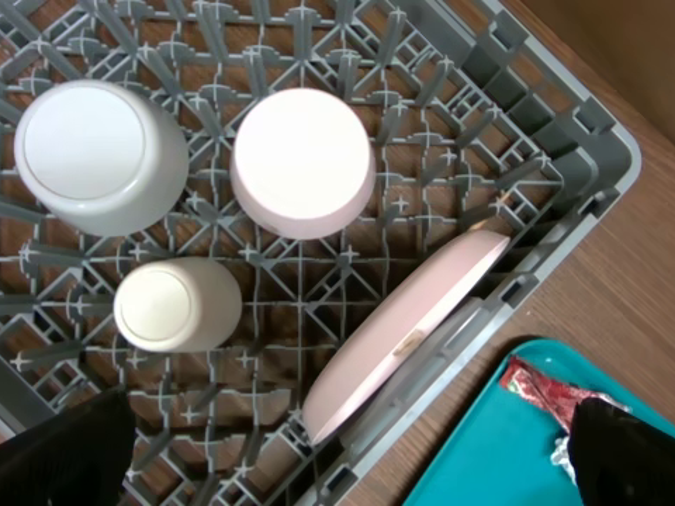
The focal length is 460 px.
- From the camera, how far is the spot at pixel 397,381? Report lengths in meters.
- 0.354 m.
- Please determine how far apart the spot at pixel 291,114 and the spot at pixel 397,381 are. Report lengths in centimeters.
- 21.7 cm.
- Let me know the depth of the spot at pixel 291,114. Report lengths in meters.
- 0.333 m.
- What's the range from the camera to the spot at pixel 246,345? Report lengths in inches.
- 15.7 in.
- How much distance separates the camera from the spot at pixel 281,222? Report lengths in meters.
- 0.341 m.
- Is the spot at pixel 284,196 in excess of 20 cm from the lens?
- Yes.
